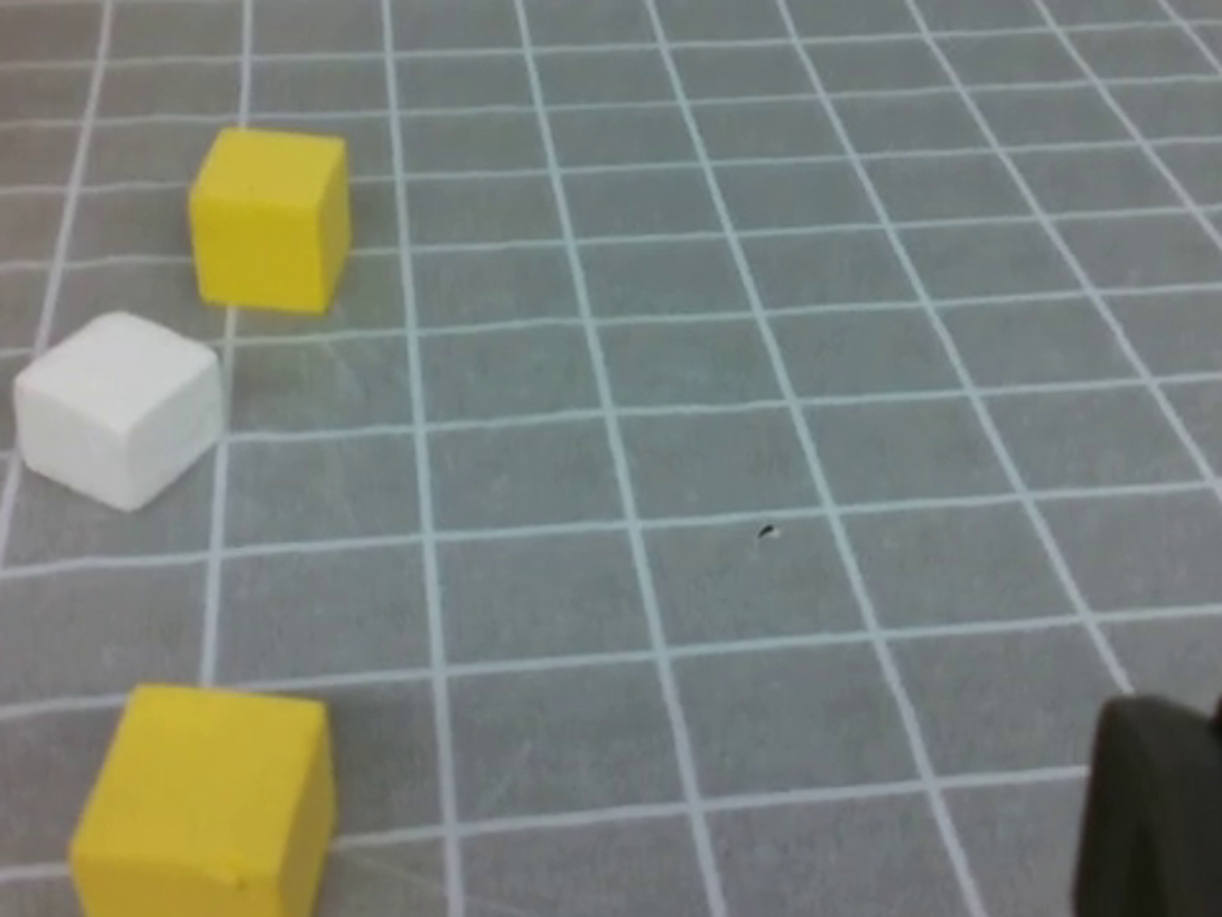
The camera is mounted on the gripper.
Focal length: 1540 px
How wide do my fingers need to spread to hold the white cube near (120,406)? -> 2.0 inches
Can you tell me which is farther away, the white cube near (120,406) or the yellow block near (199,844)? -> the white cube
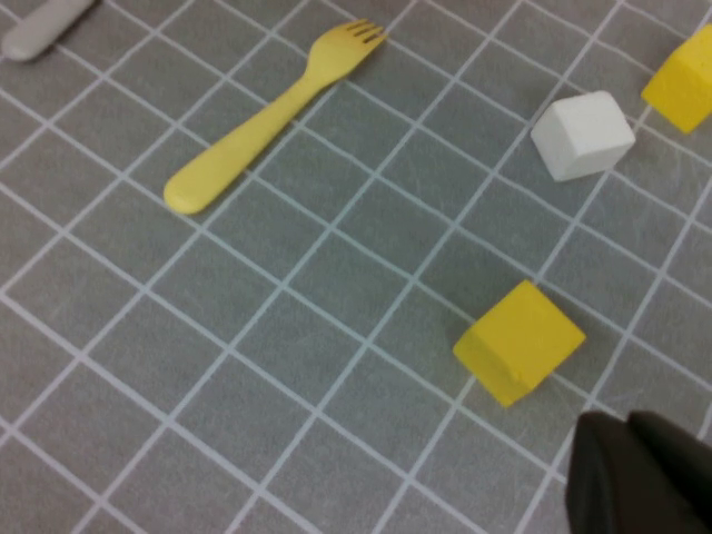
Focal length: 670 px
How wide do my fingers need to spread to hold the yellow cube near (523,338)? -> 2.0 inches
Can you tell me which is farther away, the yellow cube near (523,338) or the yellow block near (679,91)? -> the yellow block
